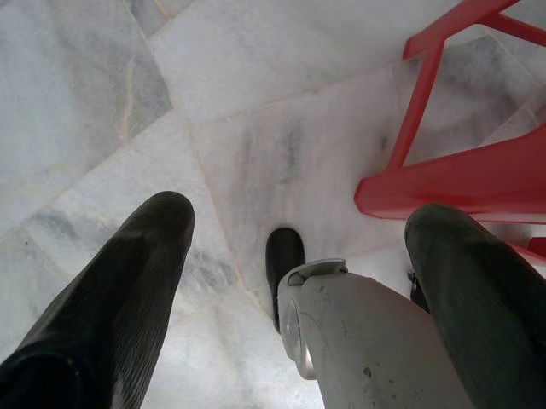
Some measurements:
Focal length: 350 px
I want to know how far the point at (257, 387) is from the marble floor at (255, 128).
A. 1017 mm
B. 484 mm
B

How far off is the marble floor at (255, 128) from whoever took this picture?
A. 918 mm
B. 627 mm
B

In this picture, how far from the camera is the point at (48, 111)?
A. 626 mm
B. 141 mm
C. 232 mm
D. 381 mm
A

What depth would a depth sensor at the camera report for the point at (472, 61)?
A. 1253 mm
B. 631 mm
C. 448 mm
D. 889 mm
B

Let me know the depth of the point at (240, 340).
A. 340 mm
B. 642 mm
B

